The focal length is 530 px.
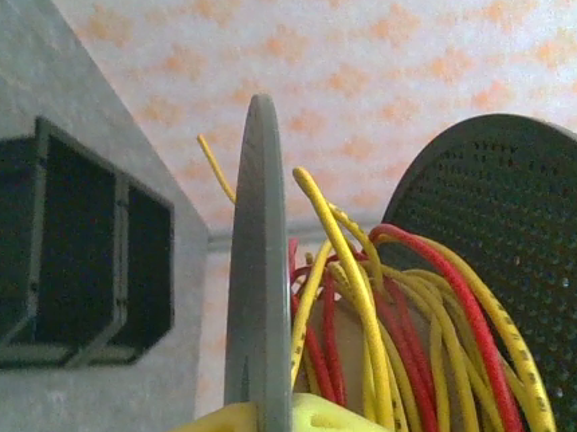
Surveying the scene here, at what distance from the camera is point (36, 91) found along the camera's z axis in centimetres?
50.0

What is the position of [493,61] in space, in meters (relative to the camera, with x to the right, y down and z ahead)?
(0.245, -0.185, 0.640)

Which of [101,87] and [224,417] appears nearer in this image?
[224,417]

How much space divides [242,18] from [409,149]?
0.333m

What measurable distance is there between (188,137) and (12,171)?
398 millimetres

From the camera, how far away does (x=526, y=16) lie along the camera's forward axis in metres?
0.584

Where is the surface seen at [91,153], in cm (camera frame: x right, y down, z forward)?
(-16.5, -5.2, 43.9)

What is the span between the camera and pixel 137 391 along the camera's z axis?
2.068ft

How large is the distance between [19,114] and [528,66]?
1.864 ft

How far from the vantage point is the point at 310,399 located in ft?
0.292

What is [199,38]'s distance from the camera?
1.973 ft

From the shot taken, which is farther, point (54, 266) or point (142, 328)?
point (142, 328)

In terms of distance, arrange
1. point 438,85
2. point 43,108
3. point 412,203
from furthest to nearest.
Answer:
point 438,85 > point 43,108 > point 412,203

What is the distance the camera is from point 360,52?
2.053 ft

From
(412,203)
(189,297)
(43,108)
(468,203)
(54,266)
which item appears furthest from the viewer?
(189,297)

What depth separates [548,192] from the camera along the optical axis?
12.6 centimetres

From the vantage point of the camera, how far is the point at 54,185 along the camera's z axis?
0.478 metres

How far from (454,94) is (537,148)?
1.959 feet

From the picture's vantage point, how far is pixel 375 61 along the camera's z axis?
2.089 ft

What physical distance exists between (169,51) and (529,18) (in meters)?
0.404

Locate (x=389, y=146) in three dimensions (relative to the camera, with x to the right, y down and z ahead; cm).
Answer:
(14.8, -10.1, 78.2)

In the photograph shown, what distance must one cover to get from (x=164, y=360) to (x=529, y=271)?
65.2cm

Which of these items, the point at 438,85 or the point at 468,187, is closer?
the point at 468,187
